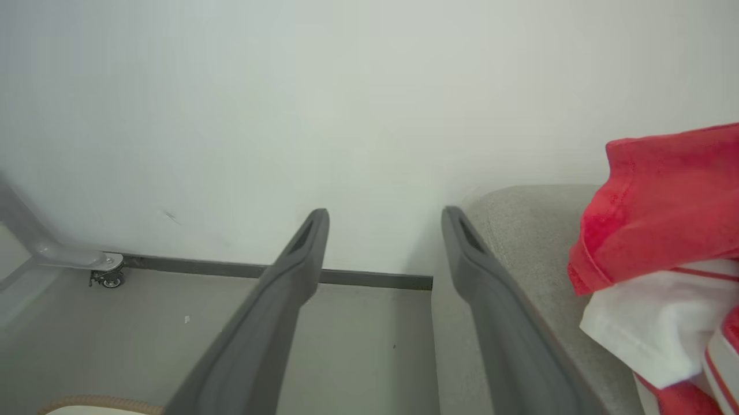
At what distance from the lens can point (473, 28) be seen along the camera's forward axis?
0.316 meters

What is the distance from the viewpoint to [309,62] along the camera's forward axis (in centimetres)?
35.8

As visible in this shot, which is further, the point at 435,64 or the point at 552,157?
the point at 552,157

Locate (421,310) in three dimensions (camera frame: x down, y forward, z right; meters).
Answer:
(0.216, 0.588, 0.109)

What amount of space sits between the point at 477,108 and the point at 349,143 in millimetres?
182

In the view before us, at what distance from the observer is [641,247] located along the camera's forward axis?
146 millimetres

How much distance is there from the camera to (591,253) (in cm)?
16.7

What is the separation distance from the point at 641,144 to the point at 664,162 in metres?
0.021

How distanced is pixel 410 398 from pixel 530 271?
0.346 meters

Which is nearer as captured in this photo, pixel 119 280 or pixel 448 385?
pixel 448 385

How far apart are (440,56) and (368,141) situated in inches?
5.71

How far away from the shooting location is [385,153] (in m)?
0.426

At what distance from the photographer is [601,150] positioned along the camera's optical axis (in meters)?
0.385

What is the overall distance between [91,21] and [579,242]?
0.579 m

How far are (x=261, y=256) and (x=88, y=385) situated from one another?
0.357m

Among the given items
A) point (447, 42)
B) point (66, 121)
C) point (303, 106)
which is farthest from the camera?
point (66, 121)

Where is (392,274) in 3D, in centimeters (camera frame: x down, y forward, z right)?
(14.5, 60.3, 5.0)

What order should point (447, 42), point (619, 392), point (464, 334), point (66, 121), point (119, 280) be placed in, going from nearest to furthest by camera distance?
point (619, 392)
point (464, 334)
point (447, 42)
point (66, 121)
point (119, 280)

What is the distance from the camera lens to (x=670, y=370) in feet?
0.470

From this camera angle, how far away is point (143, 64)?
14.81 inches

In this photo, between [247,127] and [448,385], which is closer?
[448,385]

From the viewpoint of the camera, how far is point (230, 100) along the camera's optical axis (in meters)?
0.398

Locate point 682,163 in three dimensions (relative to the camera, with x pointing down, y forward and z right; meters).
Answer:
(-0.027, 0.173, 0.199)
